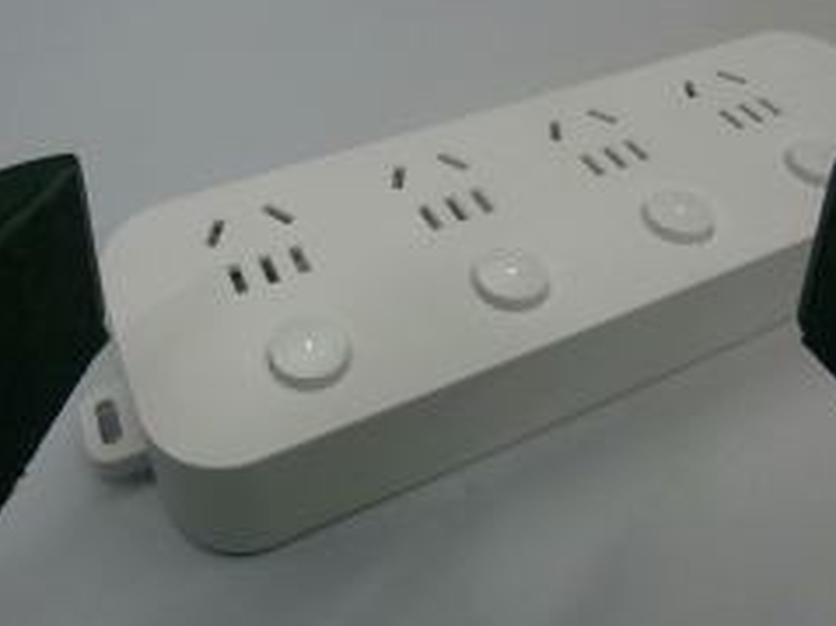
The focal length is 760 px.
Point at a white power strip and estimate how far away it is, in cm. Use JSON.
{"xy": [383, 306], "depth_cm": 14.4}
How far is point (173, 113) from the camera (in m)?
0.240
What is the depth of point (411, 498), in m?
0.148
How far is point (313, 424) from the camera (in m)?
0.126
